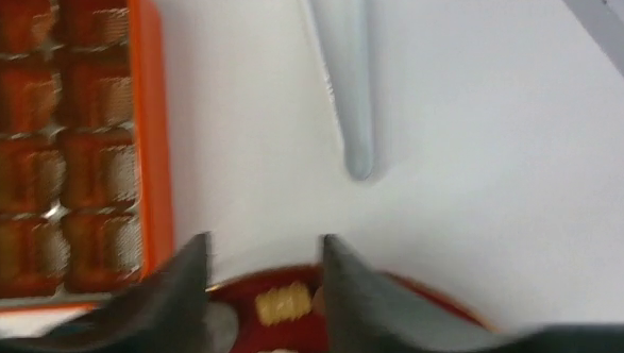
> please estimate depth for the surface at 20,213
Approximately 0.237 metres.
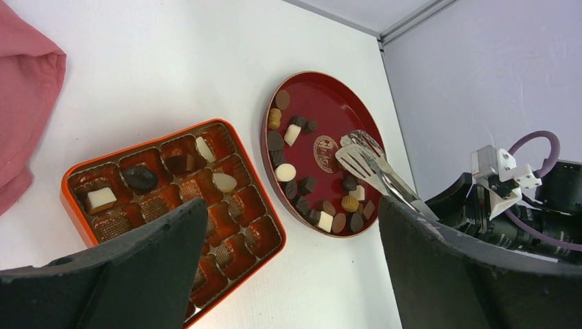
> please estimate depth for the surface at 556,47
Approximately 0.578 metres.
